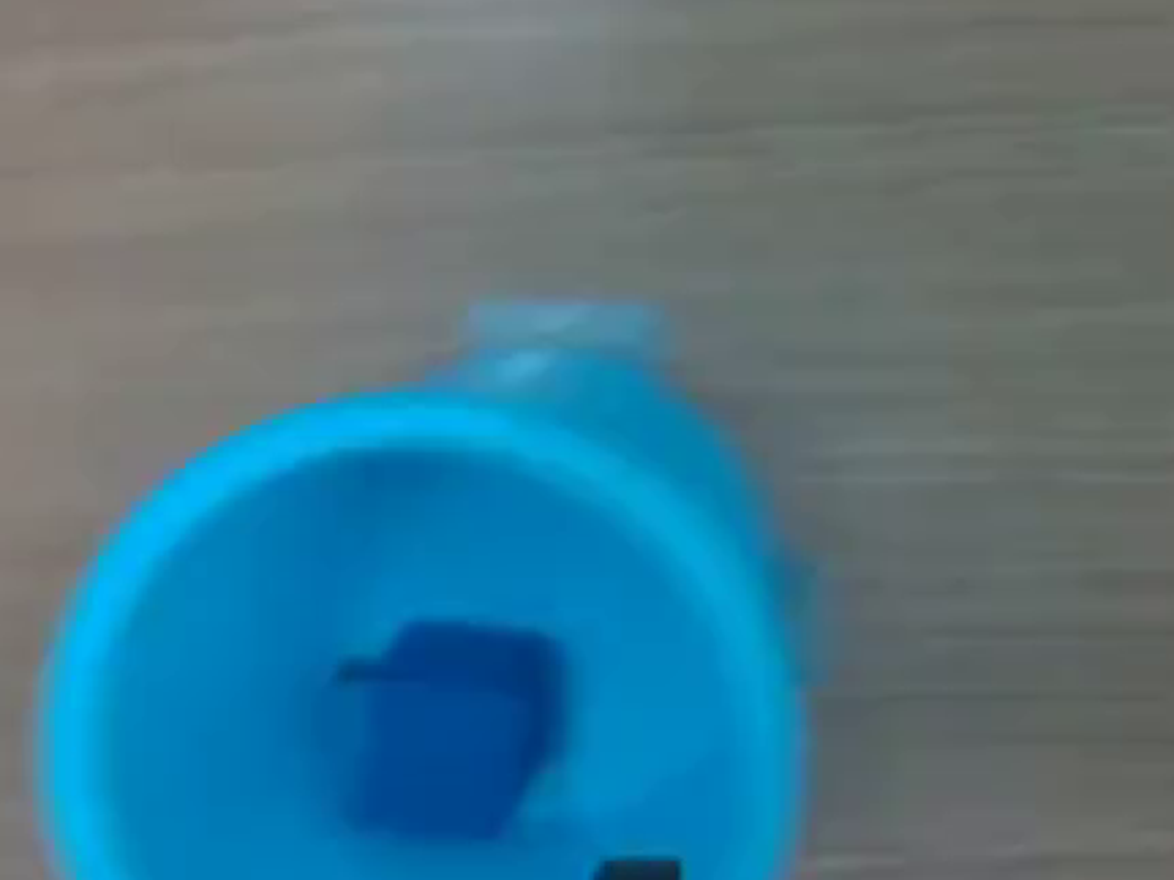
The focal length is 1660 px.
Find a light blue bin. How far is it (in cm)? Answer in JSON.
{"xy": [213, 600], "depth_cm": 25.5}
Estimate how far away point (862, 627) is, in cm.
29.4
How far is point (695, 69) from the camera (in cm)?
27.6
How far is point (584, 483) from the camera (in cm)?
21.0
